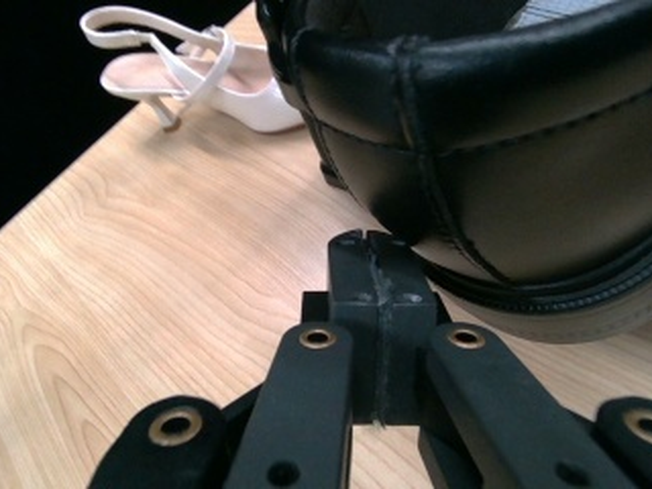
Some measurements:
[INFO] which nearer the spot at pixel 508,296 or the spot at pixel 430,308: The spot at pixel 430,308
[INFO] distance the spot at pixel 7,416 to the spot at pixel 314,347: 0.322 m
[INFO] depth of the spot at pixel 45,212: 0.419 m
[INFO] the spot at pixel 314,347 z-depth: 0.071 m
[INFO] depth to the spot at pixel 650,308: 0.125 m
[INFO] sensor-to-spot at pixel 127,288 distance: 0.322 m
[INFO] spatial distance the spot at pixel 45,212 to the spot at pixel 650,308: 0.466 m
